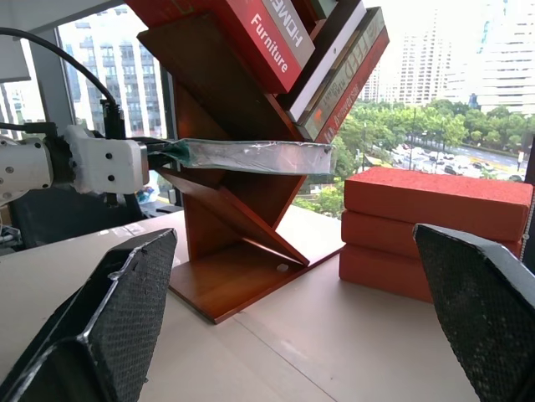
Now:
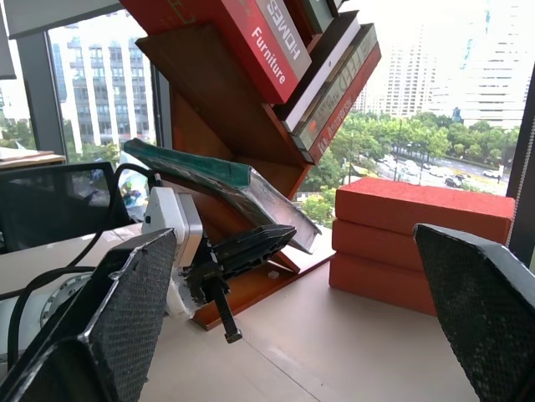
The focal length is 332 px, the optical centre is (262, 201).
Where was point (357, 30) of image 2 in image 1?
[363, 14]
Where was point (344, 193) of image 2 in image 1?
[353, 184]
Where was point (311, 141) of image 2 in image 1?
[317, 130]
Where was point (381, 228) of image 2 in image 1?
[391, 218]
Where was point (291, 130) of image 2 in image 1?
[296, 120]
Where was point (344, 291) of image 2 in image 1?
[355, 283]
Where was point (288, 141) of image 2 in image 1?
[293, 132]
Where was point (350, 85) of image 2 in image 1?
[357, 71]
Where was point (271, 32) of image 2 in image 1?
[271, 18]
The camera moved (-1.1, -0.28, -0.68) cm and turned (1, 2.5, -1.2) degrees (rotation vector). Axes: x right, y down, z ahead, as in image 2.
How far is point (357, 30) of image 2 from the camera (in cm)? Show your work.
In image 1: (363, 14)
Lens distortion: small
Corrected for the turn = (363, 14) rotated by (-1, -2.5, 1.2) degrees = (350, 26)
Shift in x = 350 - 357 = -7 px, too small to triangulate
Depth by eye: about 47.9 cm
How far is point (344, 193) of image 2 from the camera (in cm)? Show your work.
In image 1: (353, 184)
Lens distortion: small
Corrected for the turn = (353, 184) rotated by (-1, -2.5, 1.2) degrees = (338, 192)
Shift in x = 338 - 344 = -6 px, too small to triangulate
Depth by eye: about 48.3 cm
